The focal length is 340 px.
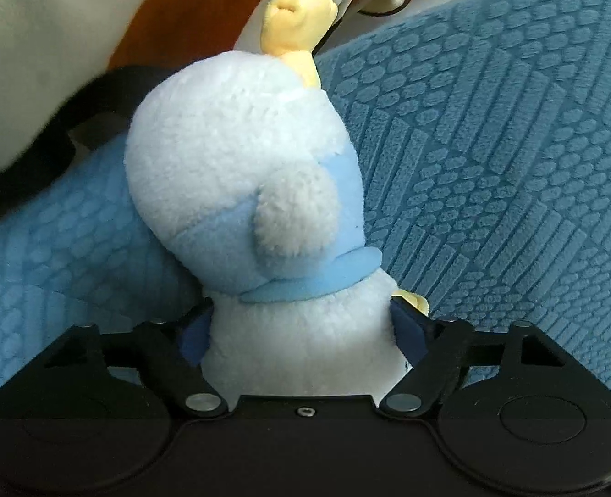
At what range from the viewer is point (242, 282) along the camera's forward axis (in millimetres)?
115

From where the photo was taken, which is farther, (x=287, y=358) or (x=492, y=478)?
(x=287, y=358)

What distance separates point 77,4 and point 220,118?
68 mm

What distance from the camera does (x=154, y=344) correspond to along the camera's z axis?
86 millimetres

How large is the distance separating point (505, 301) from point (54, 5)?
28.7 cm

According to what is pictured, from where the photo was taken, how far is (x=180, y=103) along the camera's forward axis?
98 mm

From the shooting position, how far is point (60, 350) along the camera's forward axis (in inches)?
2.92

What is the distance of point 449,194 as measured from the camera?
0.601ft

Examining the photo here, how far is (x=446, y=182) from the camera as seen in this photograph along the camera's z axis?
179 mm

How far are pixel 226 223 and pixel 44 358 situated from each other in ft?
0.228

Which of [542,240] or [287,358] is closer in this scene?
[287,358]

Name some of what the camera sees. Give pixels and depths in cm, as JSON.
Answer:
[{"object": "white plush", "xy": [239, 188], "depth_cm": 10.3}, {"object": "blue cushion", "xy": [514, 160], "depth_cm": 15.5}]

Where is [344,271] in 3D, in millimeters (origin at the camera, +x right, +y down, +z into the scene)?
(13, 8, 118)

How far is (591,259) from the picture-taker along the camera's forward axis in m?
0.165

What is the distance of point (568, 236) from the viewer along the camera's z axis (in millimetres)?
164

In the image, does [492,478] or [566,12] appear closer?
[492,478]

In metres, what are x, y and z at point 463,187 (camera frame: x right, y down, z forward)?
(0.089, -0.033, 0.177)

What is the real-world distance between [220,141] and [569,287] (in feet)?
0.760
